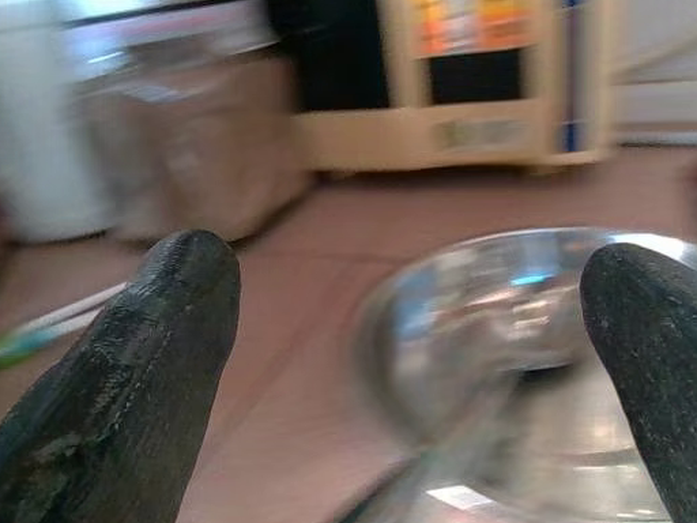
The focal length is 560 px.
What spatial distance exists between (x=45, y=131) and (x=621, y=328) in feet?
1.271

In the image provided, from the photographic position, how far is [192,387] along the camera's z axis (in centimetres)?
7.9

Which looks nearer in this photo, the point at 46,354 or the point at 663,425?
the point at 663,425

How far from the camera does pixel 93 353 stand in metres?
0.069

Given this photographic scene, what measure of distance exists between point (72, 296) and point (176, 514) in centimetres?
29.5

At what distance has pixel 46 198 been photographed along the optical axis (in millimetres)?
390

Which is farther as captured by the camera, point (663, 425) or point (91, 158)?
point (91, 158)

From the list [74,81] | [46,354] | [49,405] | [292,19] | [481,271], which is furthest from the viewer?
[292,19]

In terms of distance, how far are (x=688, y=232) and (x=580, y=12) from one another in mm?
139

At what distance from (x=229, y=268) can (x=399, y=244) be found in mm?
244

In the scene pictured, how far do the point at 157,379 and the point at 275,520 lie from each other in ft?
0.432

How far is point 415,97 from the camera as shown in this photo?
1.164ft

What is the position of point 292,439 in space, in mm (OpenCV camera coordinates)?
(-21, 67, 211)

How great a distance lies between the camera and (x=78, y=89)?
1.060ft

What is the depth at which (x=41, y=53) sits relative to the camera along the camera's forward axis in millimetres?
349

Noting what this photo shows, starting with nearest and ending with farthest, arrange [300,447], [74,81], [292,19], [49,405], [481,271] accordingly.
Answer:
[49,405] < [300,447] < [481,271] < [74,81] < [292,19]

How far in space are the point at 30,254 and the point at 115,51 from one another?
0.567 feet

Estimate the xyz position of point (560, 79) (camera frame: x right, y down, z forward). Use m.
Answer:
(0.129, -0.111, 0.320)

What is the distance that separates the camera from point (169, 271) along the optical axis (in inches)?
3.39

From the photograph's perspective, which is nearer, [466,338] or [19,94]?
[466,338]

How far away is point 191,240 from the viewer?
96 mm

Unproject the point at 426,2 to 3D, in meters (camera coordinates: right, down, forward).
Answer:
(0.048, -0.159, 0.324)

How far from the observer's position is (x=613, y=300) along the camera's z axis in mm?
87
